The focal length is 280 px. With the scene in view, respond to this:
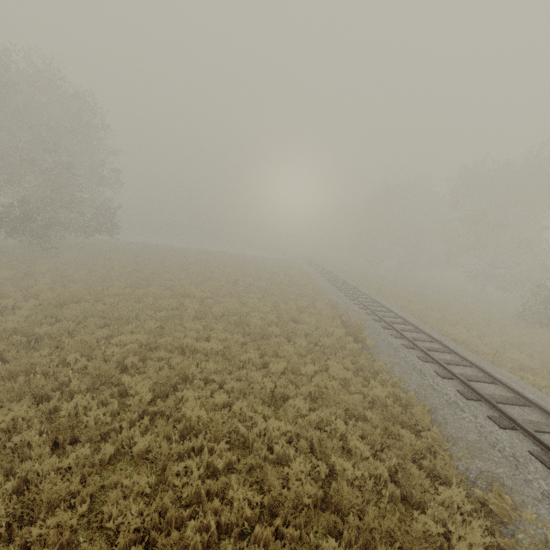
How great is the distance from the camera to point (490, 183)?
32531 mm

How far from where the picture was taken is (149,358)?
909 centimetres

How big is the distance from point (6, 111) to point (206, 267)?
1861 centimetres

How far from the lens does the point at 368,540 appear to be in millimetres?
4293

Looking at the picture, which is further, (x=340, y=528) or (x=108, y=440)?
(x=108, y=440)

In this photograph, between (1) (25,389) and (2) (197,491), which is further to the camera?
(1) (25,389)

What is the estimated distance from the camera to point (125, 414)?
20.7ft

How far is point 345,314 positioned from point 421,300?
37.5ft

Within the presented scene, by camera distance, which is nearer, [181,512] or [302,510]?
[181,512]

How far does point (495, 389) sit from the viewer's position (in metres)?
9.14

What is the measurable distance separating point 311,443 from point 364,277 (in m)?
34.4

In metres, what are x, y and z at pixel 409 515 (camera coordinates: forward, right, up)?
(5.07, 2.48, -4.43)

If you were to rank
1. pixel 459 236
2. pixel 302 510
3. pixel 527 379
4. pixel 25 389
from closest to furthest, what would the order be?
1. pixel 302 510
2. pixel 25 389
3. pixel 527 379
4. pixel 459 236

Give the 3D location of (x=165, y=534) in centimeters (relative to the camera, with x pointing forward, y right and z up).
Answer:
(419, -167, -395)

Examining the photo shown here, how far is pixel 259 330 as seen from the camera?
1229cm

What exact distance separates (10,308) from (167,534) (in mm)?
12523

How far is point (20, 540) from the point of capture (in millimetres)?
3773

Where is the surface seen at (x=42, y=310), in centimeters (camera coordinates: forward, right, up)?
(1152, -974, -149)

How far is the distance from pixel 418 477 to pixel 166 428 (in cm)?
524

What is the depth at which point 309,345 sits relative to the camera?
11844 mm

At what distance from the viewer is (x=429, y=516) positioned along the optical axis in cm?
489

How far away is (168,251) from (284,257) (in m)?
27.8

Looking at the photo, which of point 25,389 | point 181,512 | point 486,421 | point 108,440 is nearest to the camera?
point 181,512
